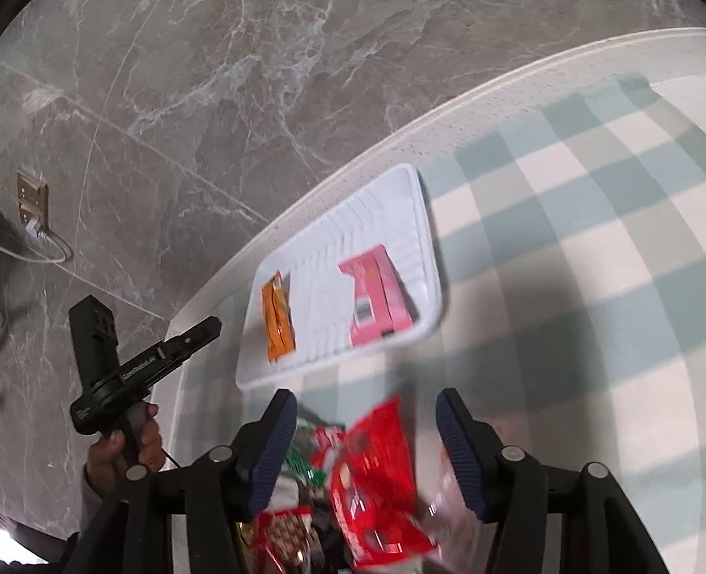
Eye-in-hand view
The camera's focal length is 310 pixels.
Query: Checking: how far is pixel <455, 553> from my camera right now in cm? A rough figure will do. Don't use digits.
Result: thirteen centimetres
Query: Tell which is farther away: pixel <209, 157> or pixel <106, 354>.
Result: pixel <209, 157>
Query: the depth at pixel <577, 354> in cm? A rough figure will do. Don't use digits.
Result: fourteen centimetres
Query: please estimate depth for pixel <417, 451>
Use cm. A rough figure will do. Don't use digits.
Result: eighteen centimetres
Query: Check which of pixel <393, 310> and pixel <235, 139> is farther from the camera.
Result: pixel <235, 139>
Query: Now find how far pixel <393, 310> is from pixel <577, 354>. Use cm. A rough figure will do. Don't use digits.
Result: thirteen centimetres
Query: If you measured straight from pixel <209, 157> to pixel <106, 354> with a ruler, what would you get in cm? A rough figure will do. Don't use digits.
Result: twenty-four centimetres
